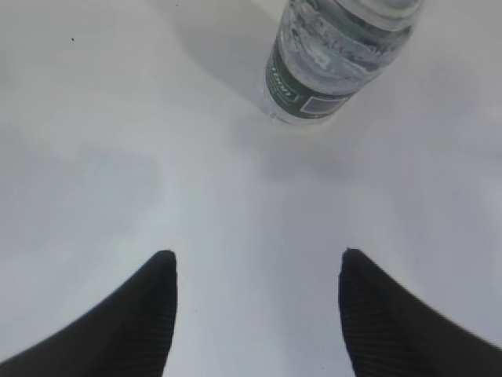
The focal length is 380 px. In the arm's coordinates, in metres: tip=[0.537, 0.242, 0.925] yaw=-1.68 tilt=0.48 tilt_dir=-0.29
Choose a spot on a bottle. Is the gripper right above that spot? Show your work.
Bottle: at (333, 45)
Spot straight below the gripper: (235, 244)
Gap right in the picture ≈ 0.034 m
Gap up in the picture ≈ 0.090 m
Picture right, in the arm's axes = (cos(yaw), sin(yaw)) = (cos(-1.68), sin(-1.68)) = (-0.109, -0.994)
Picture up, in the arm's axes = (-sin(yaw), cos(yaw)) = (0.994, -0.109)
Move = gap right * picture right + gap up * picture up = 0.034 * (-0.109, -0.994) + 0.090 * (0.994, -0.109) = (0.086, -0.044) m
New position = tip + move = (0.537, 0.242) + (0.086, -0.044) = (0.623, 0.198) m
Distance to move = sqrt(0.086^2 + (-0.044)^2) = 0.097 m
Lined up (within 0.02 m)? 0.097 >= 0.02, so no
